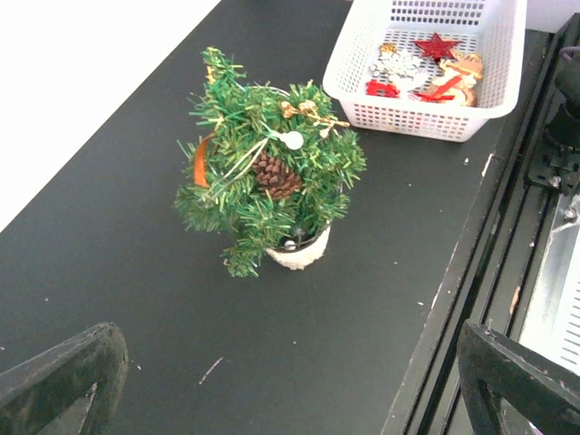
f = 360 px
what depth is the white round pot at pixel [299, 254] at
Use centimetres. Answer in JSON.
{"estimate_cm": 44.4}
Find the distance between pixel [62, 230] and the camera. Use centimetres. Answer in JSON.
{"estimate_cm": 60.7}
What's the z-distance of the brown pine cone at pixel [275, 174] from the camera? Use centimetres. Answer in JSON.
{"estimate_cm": 31.8}
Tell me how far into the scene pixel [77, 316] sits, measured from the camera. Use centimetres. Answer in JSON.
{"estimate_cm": 52.7}
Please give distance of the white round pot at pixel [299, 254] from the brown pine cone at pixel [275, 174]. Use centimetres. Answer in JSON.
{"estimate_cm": 15.3}
